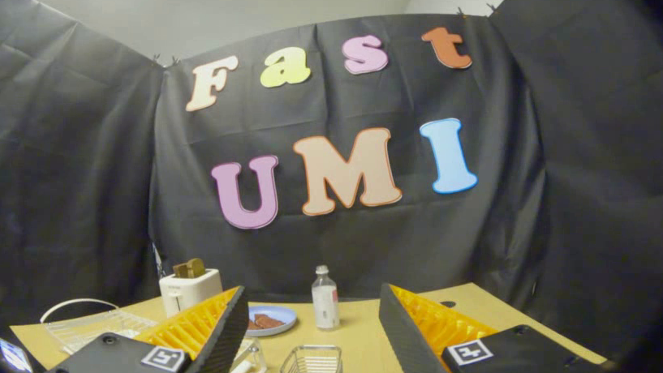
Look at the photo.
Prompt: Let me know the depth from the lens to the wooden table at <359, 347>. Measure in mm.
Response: About 456 millimetres from the camera.

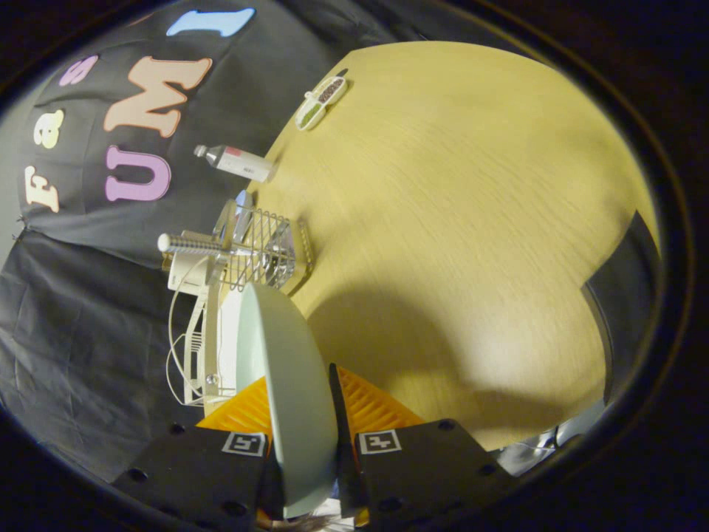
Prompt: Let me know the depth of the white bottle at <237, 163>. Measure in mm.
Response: About 419 millimetres from the camera.

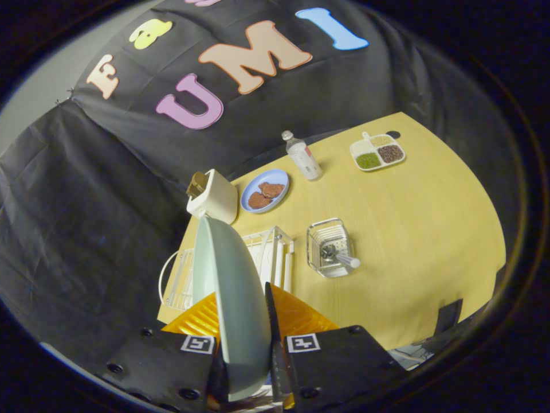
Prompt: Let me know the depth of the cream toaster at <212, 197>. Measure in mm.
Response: About 620 millimetres from the camera.

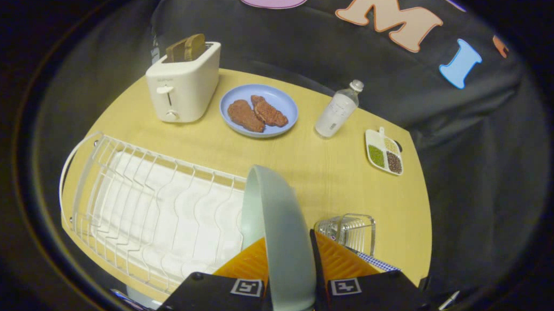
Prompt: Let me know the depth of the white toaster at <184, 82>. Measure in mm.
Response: About 287 millimetres from the camera.

